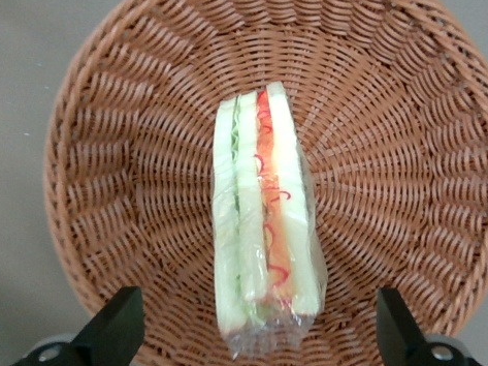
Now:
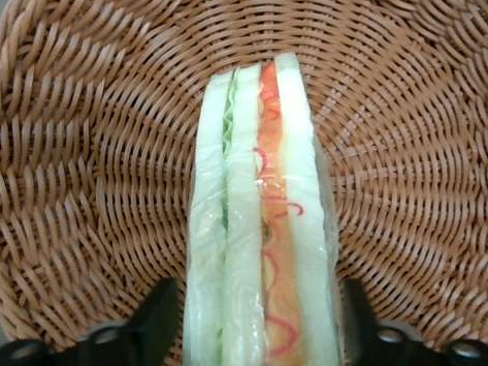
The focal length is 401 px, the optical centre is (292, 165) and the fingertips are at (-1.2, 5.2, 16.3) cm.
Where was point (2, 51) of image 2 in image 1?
[70, 95]
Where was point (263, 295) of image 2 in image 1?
[266, 252]
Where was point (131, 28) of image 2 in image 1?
[157, 69]
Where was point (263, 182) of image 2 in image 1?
[262, 178]
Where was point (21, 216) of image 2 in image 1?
[85, 215]
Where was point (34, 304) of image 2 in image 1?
[99, 280]
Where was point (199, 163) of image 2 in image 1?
[216, 168]
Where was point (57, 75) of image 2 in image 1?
[106, 109]
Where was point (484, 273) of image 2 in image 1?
[438, 240]
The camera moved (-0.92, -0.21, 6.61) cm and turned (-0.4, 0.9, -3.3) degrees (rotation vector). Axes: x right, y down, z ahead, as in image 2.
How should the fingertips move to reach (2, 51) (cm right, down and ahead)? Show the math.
In image 1: (70, 95)
Lens distortion: small
With the camera's turn undone = (70, 95) rotated by (0.4, -0.9, 3.3) degrees = (66, 78)
Disparity in x = 66 - 2 = 64 px
Pixels from centre = 66 - 292 = -226 px
Depth = (focal length × move right - pixels from centre × move ahead) / disparity = (401 × (-0.92) - (-226) × 6.61) / 64 = (-368.92 - (-1493.86)) / 64 = 1124.94 / 64 = 17.6 cm
Right of the camera = (x - centre x) × depth / focal length = (2 - 292) × 17.6 / 401 = -12.7 cm
Down from the camera = (y - centre y) × depth / focal length = (51 - 165) × 17.6 / 401 = -5.0 cm
From the fingertips = (right, down, depth) - fingertips = (-12.7, -5.0, 17.6) - (-1.2, 5.2, 16.3) = (-11.5, -10.2, 1.3) cm
Between the fingers? no
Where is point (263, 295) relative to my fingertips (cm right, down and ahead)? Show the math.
In image 1: (266, 252)
Lens distortion: small
With the camera's turn undone = (266, 252) rotated by (0.4, -0.9, 3.3) degrees = (255, 247)
Disparity in y = 247 - 295 = -48 px
Pixels from centre = 247 - 165 = 82 px
Depth = (focal length × move down - pixels from centre × move ahead) / disparity = (401 × (-0.21) - 82 × 6.61) / (-48) = (-84.21 - 542.02) / (-48) = -626.23 / (-48) = 13.0 cm
Right of the camera = (x - centre x) × depth / focal length = (263 - 292) × 13.0 / 401 = -0.9 cm
Down from the camera = (y - centre y) × depth / focal length = (295 - 165) × 13.0 / 401 = 4.2 cm
From the fingertips = (right, down, depth) - fingertips = (-0.9, 4.2, 13.0) - (-1.2, 5.2, 16.3) = (0.3, -1.0, -3.3) cm
Between the fingers? maybe
